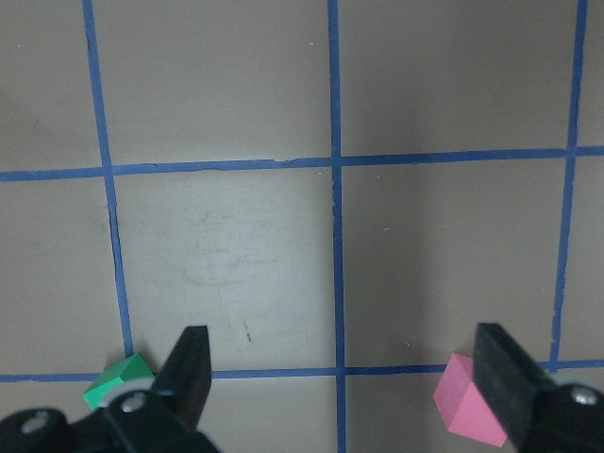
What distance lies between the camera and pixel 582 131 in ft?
1.48

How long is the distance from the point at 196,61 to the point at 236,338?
301 mm

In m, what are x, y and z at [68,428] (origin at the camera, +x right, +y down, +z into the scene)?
(-0.051, 0.044, 0.094)

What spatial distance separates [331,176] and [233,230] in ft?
0.40

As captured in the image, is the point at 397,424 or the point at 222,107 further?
the point at 397,424

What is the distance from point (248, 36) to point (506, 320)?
408 mm

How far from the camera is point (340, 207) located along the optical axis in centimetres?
46.8

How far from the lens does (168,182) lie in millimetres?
466

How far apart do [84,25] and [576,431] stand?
1.681 ft

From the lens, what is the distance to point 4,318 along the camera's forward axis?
49.4 cm

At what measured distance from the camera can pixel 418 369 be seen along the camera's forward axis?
1.631ft

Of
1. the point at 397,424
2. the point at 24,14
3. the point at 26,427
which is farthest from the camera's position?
the point at 397,424

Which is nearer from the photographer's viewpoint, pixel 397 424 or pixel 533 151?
pixel 533 151

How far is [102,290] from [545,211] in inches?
19.32

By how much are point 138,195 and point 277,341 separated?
222 mm

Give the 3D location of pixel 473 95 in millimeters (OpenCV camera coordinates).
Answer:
(171, -133, 447)

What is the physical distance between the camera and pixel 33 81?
1.479 ft

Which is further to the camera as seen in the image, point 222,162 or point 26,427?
point 222,162

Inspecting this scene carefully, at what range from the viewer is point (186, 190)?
0.47 metres

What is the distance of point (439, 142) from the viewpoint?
455 mm

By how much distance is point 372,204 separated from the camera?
467 millimetres

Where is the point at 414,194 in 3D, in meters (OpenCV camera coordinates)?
(0.115, -0.033, 0.464)

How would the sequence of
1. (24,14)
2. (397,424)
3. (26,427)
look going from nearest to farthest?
(26,427), (24,14), (397,424)
